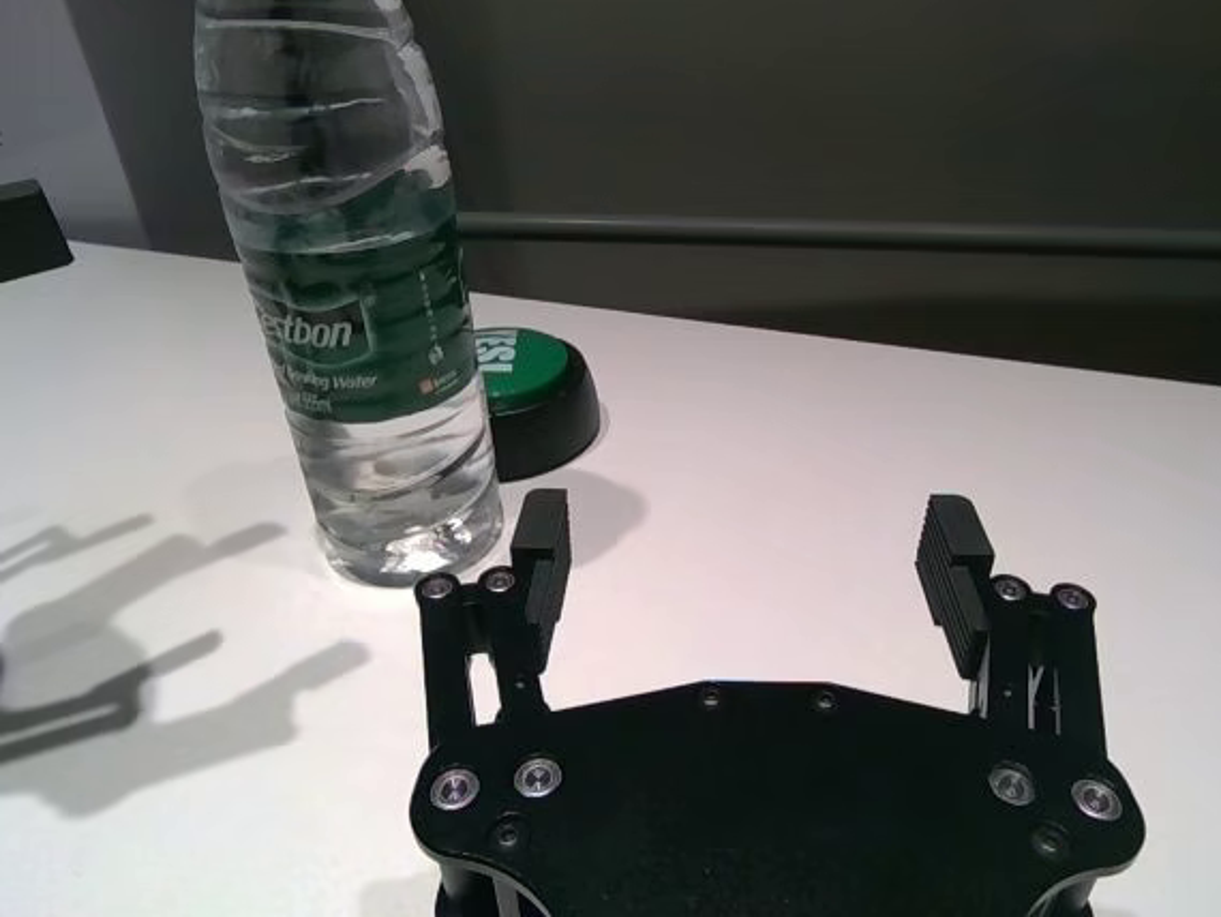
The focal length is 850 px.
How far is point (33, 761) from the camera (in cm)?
22.3
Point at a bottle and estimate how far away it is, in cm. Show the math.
Pixel: (330, 166)
Edge pixels: (239, 250), (455, 210)
Apparent size = √((455 − 239)² + (250 − 210)²) = 220 px
Real size ≈ 5.8 cm
Depth = focal length × real size ÷ apparent size = 850 × 5.8 ÷ 220 = 22.4 cm
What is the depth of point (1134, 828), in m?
0.096
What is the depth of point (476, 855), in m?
0.093
